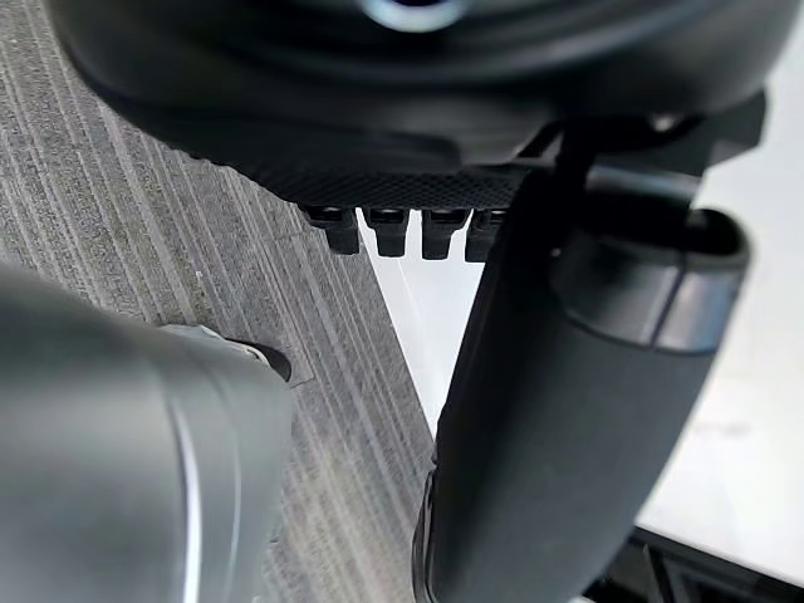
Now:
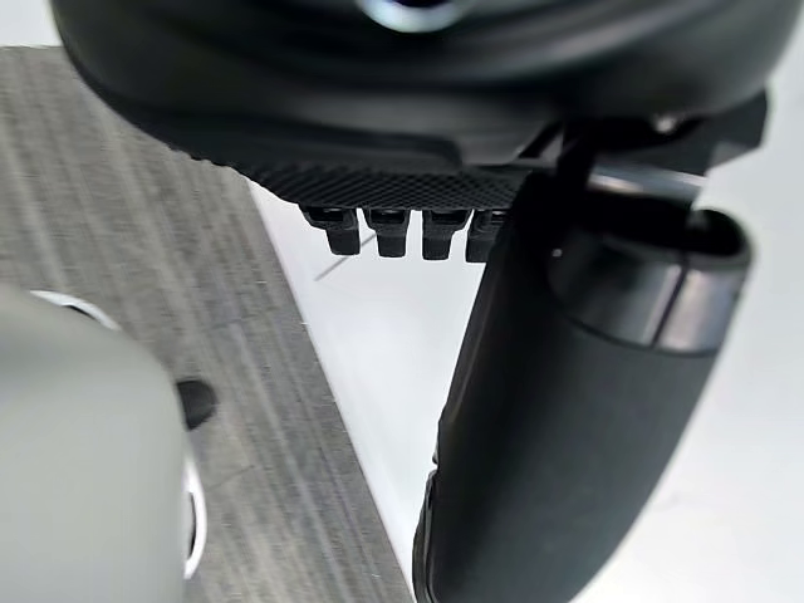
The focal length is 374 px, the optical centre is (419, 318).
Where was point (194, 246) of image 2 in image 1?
hidden
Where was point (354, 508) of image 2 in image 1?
[410, 431]
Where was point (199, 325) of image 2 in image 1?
[263, 236]
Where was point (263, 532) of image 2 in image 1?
[323, 443]
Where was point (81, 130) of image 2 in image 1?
hidden
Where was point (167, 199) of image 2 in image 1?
hidden
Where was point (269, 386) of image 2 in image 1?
[330, 303]
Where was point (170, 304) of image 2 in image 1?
[236, 212]
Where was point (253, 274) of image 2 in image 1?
hidden
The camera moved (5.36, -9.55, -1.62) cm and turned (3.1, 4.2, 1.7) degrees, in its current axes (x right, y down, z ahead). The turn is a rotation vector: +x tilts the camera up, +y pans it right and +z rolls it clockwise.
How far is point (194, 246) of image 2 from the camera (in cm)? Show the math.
Match in image 1: hidden, so can't triangulate
Estimated depth: about 56.7 cm
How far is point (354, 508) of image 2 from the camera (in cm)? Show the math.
Match in image 1: (410, 431)
Lens distortion: small
Without the rotation = (410, 431) rotated by (-3.1, -4.2, -1.7) degrees = (386, 455)
Parallax in y = 455 - 508 = -53 px
Pixels from centre = 455 - 318 = 137 px
Depth = (focal length * move down - pixels from centre * move ahead) / parallax = (374 * (-9.55) - 137 * (-1.62)) / (-53) = (-3571.7 - (-221.94)) / (-53) = -3349.76 / (-53) = 63.2 cm
